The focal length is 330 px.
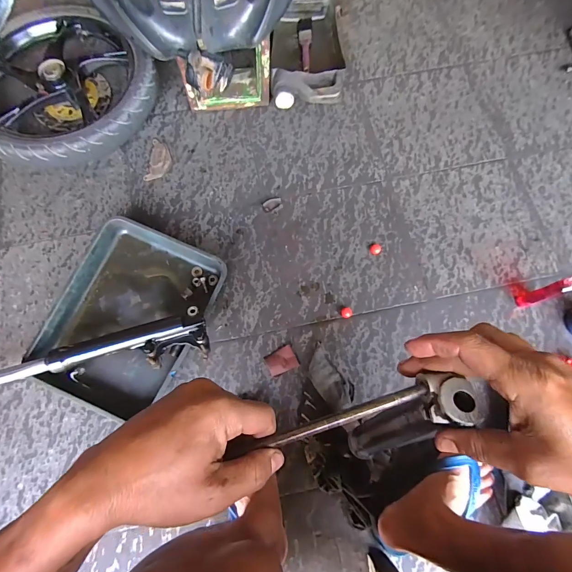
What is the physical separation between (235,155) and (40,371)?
60.5 centimetres

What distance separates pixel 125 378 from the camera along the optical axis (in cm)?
62.9

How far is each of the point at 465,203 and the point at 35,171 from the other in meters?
0.985

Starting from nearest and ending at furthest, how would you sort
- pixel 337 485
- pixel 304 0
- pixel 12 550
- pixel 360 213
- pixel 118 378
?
pixel 12 550, pixel 337 485, pixel 118 378, pixel 360 213, pixel 304 0

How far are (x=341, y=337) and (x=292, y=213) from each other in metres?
0.298

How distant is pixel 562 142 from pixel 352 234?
565 millimetres

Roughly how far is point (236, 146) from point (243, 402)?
2.335 feet

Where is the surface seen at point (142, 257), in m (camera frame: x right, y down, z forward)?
(-0.308, -0.059, 0.695)

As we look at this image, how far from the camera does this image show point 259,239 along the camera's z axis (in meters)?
0.732

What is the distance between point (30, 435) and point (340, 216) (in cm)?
75.9

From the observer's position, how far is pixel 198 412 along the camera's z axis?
209mm

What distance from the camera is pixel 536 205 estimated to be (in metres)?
0.776

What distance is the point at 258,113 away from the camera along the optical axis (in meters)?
0.831

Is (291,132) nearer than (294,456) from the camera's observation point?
No

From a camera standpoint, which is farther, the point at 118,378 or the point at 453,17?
the point at 453,17

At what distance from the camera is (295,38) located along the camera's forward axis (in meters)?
0.913

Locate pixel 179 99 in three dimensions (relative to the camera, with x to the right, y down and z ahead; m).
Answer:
(-0.271, -0.469, 0.838)

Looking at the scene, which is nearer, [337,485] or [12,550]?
[12,550]

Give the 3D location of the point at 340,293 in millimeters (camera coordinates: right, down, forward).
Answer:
(113, 16, 702)

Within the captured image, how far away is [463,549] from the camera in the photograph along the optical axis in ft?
1.422

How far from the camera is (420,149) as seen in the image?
0.812 metres

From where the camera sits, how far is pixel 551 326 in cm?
69.3

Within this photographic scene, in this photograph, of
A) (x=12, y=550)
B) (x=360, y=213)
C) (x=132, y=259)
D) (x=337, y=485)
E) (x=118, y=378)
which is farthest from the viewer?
(x=360, y=213)
